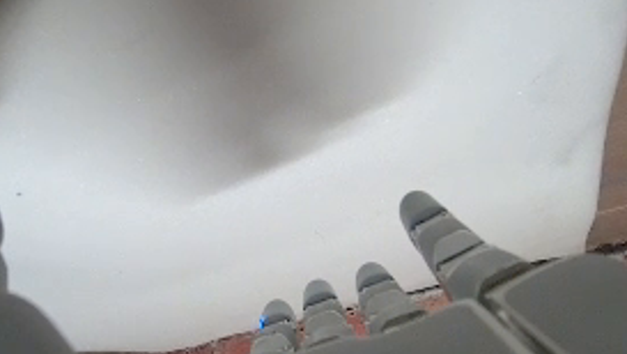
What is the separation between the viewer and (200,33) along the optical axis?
177 millimetres

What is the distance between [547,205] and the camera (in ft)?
1.340

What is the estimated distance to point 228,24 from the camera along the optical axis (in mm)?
176

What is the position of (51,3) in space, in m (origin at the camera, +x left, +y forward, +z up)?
(0.083, 0.155, 0.050)

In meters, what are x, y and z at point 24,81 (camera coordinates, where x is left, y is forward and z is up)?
(0.108, 0.179, 0.032)

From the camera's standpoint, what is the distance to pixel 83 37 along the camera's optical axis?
0.168m

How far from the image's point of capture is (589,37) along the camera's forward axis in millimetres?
236

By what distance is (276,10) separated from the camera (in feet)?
0.575

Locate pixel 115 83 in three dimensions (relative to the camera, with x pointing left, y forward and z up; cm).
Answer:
(7.6, 18.9, 3.2)

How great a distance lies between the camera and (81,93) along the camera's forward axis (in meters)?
0.189

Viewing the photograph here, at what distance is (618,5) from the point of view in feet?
0.736

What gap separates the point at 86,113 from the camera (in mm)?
200
